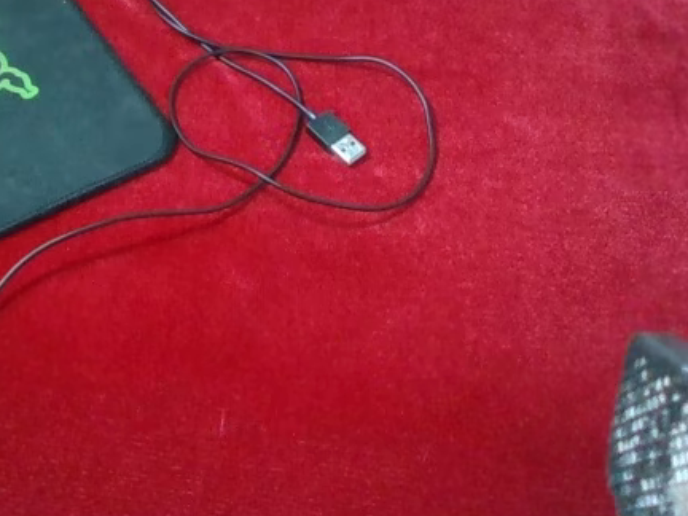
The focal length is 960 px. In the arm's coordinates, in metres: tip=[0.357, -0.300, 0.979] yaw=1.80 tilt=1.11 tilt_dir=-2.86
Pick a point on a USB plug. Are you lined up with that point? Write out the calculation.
USB plug: pixel (338, 137)
Where the gripper would land if lowered vertically: below the image
Gap right in the image ≈ 0.035 m
Gap up in the image ≈ 0.257 m
Image right, in the arm's axes = (cos(yaw), sin(yaw)) = (cos(1.80), sin(1.80)) = (-0.227, 0.974)
Image up, in the arm's axes = (-sin(yaw), cos(yaw)) = (-0.974, -0.227)
Move = gap right * image right + gap up * image up = 0.035 * (-0.227, 0.974) + 0.257 * (-0.974, -0.227) = (-0.258, -0.024) m
Target = tip + move = (0.357, -0.300) + (-0.258, -0.024) = (0.099, -0.324) m
Length of the move = sqrt((-0.258)^2 + (-0.024)^2) = 0.259 m
Lined up (within 0.02 m)? 0.259 >= 0.02, so no
